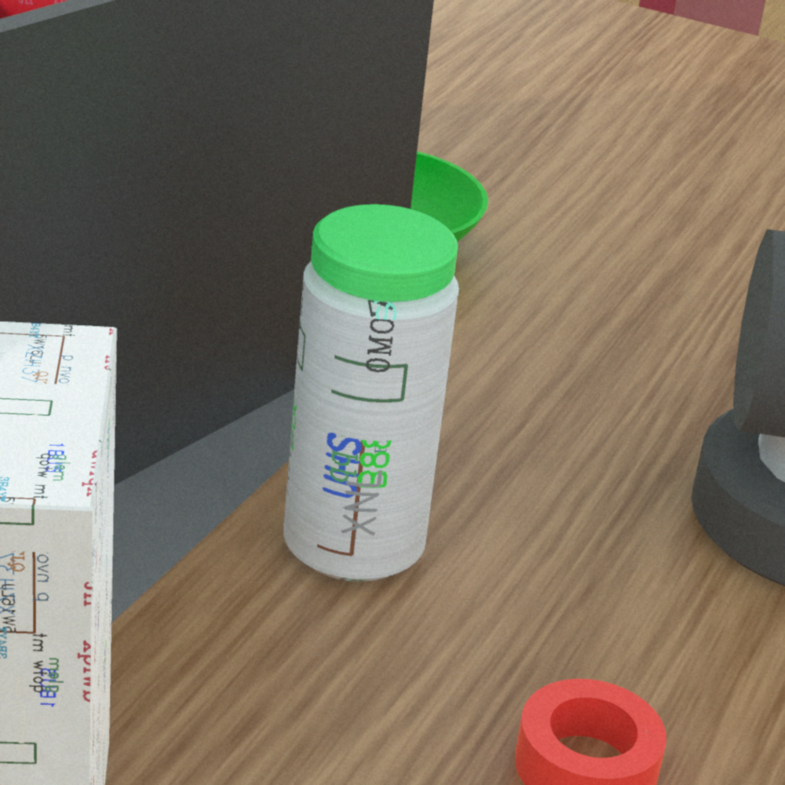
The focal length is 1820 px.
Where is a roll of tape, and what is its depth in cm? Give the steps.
Location: (593, 719)
Endpoints: (519, 732), (665, 732)
Size in pixels = 665 - 519 = 146 px
Actual size ≈ 5.4 cm
Distance from the camera = focal length · actual size / size in pixels = 1820 · 5.4 / 146 = 67.3 cm
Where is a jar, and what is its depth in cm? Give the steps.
Location: (370, 390)
Endpoints: (342, 579), (391, 206)
Size in pixels = √((391 - 342)² + (579 - 206)²) = 376 px
Actual size ≈ 15.3 cm
Distance from the camera = focal length · actual size / size in pixels = 1820 · 15.3 / 376 = 74.1 cm
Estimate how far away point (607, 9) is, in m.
1.372
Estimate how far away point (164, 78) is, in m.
0.707
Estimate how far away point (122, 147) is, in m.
0.704
